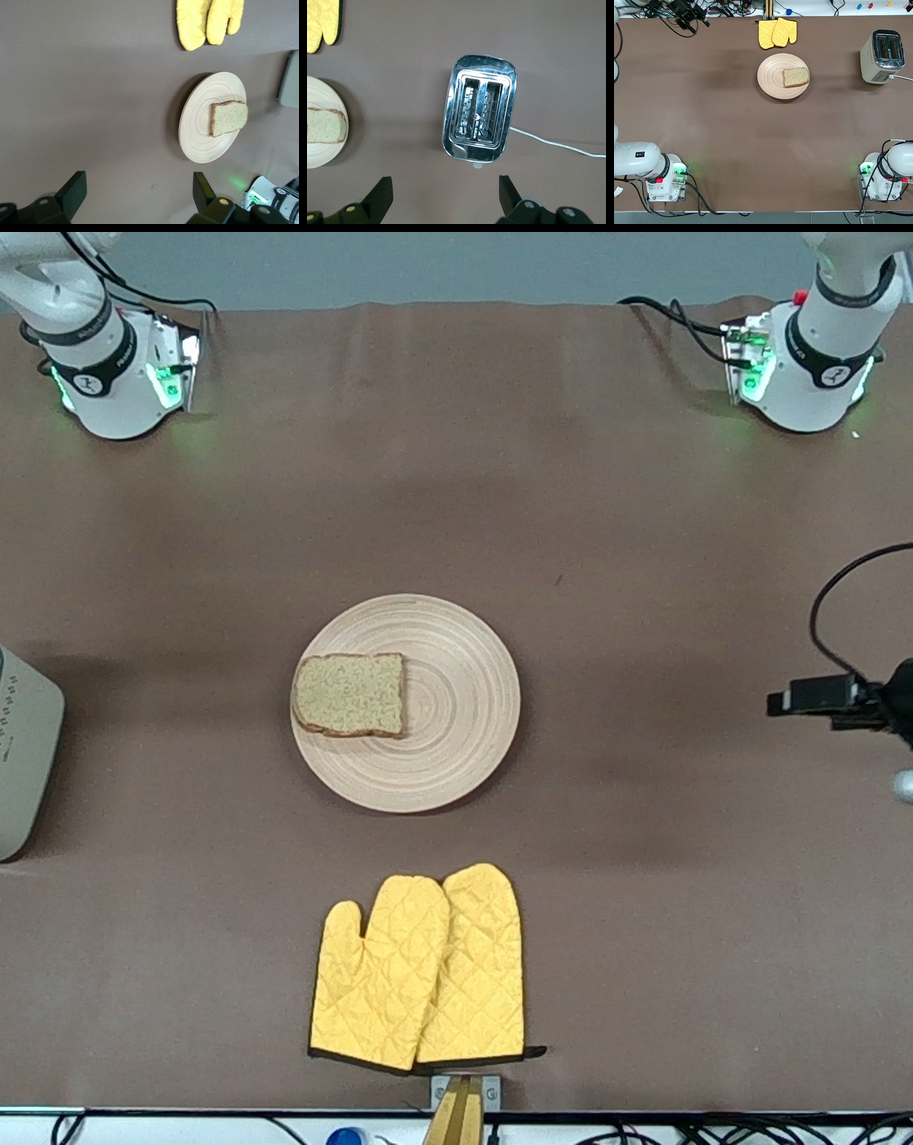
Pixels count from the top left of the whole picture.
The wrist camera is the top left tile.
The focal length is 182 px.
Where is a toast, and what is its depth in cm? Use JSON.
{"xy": [228, 118], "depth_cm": 60.7}
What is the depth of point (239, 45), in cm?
59.7
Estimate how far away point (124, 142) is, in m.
0.47
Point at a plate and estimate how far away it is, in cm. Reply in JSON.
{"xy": [198, 126], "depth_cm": 58.1}
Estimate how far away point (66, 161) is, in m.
0.40
